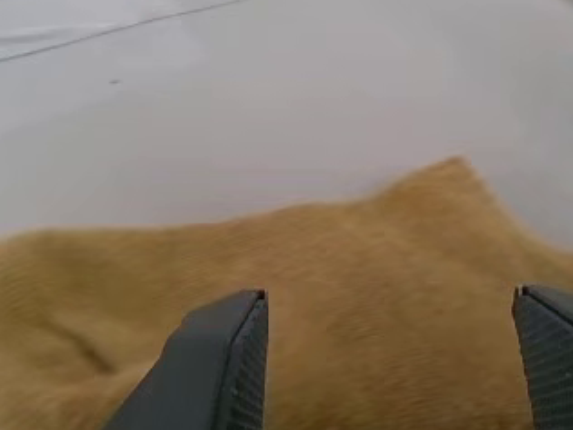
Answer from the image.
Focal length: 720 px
Input: The point at [528, 213] further away than the point at [398, 356]?
Output: Yes.
Input: If I'm looking through this camera, how far away is the point at [537, 202]? Report lengths in millimeters.
Output: 223 mm.
Input: Would the point at [91, 118] be farther from the viewpoint than the point at [407, 400]?
Output: Yes.
